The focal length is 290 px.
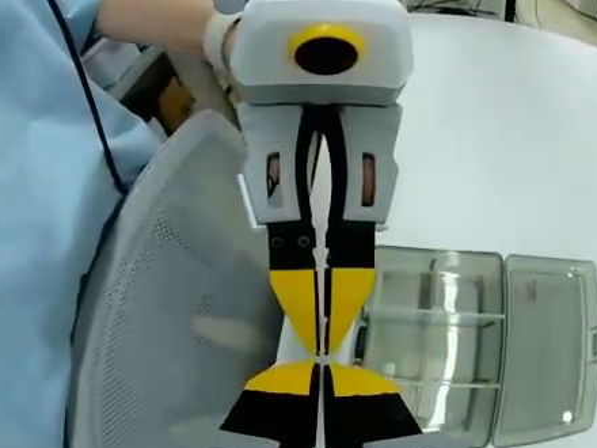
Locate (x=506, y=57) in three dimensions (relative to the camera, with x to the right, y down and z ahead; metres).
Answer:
(0.376, -0.317, 0.360)

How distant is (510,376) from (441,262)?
119mm

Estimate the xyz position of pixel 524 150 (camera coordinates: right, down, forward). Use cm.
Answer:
(28.3, -9.8, 27.2)

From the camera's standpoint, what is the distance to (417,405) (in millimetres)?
195

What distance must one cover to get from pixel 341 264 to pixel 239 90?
0.093 meters

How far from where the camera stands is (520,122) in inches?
11.48

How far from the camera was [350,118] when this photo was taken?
0.435ft

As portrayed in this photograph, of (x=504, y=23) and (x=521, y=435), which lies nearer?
(x=521, y=435)

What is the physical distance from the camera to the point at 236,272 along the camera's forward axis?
30.7 cm

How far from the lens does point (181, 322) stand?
257 millimetres

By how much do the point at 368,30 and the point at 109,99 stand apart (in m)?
0.224

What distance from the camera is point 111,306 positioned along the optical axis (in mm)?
194

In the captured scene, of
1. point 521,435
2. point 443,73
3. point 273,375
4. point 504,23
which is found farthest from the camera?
point 504,23

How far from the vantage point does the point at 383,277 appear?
0.262 m

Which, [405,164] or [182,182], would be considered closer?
[182,182]

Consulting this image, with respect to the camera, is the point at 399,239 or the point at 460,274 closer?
the point at 460,274

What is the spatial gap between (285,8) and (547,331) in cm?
28.1

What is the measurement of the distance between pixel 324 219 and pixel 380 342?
144 mm

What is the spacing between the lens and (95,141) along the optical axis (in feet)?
0.584

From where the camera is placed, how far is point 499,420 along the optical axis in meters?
0.140

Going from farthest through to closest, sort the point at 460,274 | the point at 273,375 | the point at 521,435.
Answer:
the point at 460,274 → the point at 521,435 → the point at 273,375

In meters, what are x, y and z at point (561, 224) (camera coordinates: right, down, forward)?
(0.286, -0.003, 0.217)

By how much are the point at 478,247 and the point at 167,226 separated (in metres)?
0.296
